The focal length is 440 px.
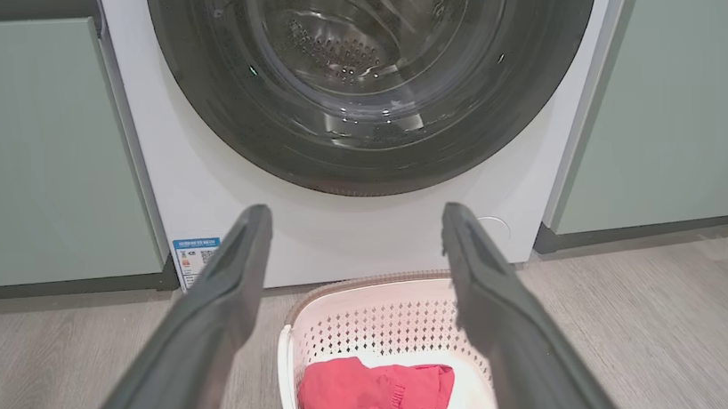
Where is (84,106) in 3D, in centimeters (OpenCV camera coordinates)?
(-32.7, -11.5, 50.5)

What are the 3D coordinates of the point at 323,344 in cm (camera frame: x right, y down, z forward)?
(-5.3, 18.4, 59.6)

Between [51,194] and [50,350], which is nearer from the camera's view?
[51,194]

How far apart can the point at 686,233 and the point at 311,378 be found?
2.844 feet

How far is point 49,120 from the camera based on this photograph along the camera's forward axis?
508 mm

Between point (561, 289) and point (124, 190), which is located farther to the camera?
point (561, 289)

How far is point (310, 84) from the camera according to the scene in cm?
54.8

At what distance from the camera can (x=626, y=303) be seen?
0.757 meters

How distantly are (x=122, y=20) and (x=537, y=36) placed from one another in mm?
461

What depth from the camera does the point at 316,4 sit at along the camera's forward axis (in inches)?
19.66

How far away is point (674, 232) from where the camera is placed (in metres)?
0.842

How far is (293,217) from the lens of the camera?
2.123ft

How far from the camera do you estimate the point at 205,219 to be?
2.053 ft

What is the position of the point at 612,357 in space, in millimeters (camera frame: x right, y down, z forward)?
(376, 232, 672)

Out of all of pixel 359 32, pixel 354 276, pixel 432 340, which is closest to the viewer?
pixel 359 32

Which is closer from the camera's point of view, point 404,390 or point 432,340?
point 404,390

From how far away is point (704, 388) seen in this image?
63.1 cm

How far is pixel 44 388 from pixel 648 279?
39.04 inches

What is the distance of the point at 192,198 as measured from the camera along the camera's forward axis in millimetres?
601

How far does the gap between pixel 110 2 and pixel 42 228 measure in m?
0.341

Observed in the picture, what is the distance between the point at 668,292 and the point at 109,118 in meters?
0.927

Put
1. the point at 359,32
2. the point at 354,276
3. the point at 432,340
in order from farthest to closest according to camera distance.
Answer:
1. the point at 354,276
2. the point at 432,340
3. the point at 359,32
